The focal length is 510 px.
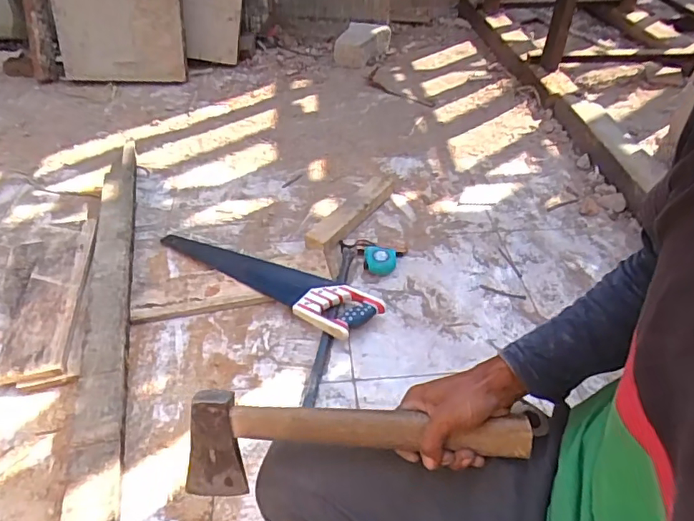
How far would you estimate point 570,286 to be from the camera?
112.7 cm

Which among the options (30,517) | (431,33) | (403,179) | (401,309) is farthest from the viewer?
(431,33)

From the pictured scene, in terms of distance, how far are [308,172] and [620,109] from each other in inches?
45.84

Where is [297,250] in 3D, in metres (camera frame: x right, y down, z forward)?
(-0.115, -0.024, 1.198)

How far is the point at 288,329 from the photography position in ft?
3.344

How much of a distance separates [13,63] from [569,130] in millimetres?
2002

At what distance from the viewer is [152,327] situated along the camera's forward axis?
1.015 m

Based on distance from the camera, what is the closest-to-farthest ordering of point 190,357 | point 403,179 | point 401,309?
point 190,357 < point 401,309 < point 403,179

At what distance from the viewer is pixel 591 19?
2290 millimetres

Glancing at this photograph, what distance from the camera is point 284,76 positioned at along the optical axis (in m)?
1.896

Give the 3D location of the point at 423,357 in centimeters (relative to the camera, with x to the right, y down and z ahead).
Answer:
(14.6, 18.5, 97.5)

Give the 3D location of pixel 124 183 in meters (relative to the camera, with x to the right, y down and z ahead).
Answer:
(-0.562, -0.194, 1.292)

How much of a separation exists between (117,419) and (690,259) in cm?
80.7

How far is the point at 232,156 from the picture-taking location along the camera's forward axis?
147.4 centimetres

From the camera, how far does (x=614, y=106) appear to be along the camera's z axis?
1.798 metres

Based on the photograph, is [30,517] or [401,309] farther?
[401,309]

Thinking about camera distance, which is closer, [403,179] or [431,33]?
[403,179]

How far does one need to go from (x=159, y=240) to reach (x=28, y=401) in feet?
1.472

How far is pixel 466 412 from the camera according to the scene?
19.08 inches

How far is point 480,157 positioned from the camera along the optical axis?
1.502 metres

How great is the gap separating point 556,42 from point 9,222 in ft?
5.838

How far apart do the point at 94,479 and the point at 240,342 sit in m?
0.335

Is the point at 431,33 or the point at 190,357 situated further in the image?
the point at 431,33
